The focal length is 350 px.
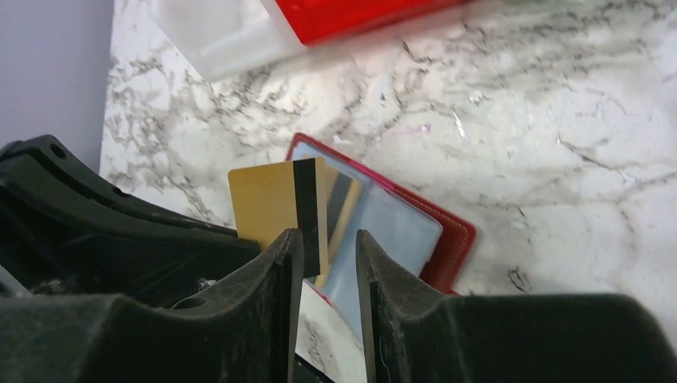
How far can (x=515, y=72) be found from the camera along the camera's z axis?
0.182 meters

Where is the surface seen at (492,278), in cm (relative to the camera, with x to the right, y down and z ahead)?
(8.3, 4.6, 18.9)

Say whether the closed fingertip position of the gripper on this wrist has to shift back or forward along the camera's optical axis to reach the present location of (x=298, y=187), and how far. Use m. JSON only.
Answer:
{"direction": "forward", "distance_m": 0.049}

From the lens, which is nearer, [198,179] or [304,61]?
[304,61]

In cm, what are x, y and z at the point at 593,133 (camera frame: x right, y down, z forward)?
(11.9, -2.8, 16.1)

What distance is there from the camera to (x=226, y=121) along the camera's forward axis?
0.342m

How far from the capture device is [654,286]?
0.148 m

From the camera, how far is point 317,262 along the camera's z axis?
0.752ft

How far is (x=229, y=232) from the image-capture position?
0.198m

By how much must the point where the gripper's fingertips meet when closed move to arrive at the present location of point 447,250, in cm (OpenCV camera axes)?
(6.8, 1.4, 5.3)

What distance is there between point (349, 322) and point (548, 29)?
21.2 cm

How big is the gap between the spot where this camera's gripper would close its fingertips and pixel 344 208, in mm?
90

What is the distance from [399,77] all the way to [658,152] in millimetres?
137

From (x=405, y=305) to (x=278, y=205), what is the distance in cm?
13.7

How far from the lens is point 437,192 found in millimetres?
208

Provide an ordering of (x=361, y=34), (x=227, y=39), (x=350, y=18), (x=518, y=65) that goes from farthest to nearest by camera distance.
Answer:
(x=227, y=39) > (x=361, y=34) > (x=350, y=18) > (x=518, y=65)

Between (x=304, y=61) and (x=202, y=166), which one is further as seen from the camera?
(x=202, y=166)

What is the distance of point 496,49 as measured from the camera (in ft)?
0.615

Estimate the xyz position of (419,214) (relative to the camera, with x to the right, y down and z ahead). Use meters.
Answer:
(0.046, 0.012, 0.204)

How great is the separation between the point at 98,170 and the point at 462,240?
63.5 centimetres

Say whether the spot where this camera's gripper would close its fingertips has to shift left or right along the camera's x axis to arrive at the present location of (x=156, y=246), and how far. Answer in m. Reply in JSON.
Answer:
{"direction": "left", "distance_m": 0.086}

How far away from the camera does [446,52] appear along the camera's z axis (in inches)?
8.06

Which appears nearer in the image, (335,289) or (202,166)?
(335,289)

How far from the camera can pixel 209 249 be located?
0.609 feet

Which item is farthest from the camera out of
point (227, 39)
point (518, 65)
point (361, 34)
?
point (227, 39)

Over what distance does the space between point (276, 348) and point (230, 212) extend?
0.853ft

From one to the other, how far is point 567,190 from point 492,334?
0.168m
